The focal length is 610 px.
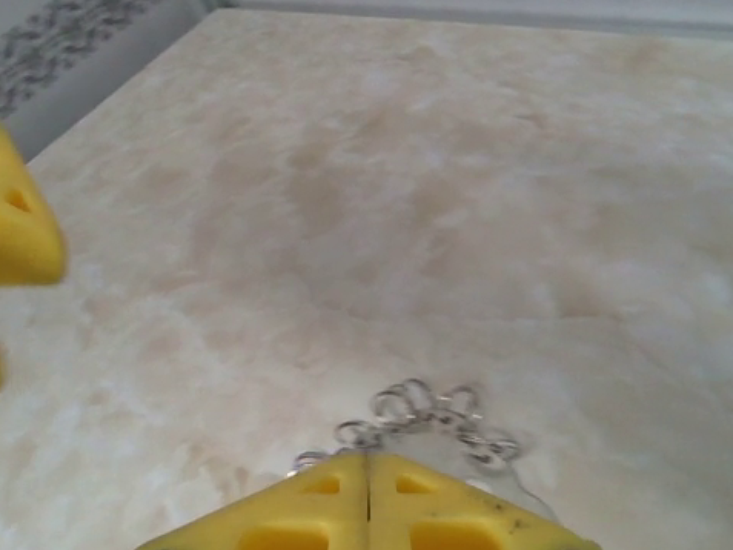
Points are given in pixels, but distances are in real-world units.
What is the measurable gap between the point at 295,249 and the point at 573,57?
0.265 metres

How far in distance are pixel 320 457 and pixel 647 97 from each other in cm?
32.3

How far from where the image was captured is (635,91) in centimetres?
42.0

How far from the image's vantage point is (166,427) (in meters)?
0.363

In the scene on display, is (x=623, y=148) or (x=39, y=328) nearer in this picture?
(x=623, y=148)

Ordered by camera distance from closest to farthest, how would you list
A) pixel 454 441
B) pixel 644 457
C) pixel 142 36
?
pixel 644 457, pixel 454 441, pixel 142 36

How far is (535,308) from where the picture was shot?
1.096ft

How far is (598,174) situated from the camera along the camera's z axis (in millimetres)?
381

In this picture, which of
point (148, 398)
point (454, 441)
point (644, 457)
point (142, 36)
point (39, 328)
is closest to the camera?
point (644, 457)

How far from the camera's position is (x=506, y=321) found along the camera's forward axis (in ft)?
1.096

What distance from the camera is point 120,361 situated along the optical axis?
16.19 inches

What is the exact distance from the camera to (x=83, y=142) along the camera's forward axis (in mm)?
649

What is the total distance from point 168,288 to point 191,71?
0.339m

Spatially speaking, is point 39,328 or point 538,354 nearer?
point 538,354

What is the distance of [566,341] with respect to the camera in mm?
314

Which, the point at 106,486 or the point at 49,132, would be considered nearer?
the point at 106,486

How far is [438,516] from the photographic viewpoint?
0.236 feet

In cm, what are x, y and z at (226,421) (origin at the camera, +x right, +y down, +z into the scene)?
(-8.1, 8.5, 35.1)

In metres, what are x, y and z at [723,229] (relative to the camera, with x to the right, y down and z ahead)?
(0.195, -0.025, 0.327)

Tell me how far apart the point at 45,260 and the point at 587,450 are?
23.8cm

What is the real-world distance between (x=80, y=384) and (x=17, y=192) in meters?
0.313

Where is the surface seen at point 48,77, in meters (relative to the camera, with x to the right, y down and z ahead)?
(-0.374, -0.232, 0.699)

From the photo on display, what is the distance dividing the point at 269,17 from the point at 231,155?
0.265 meters
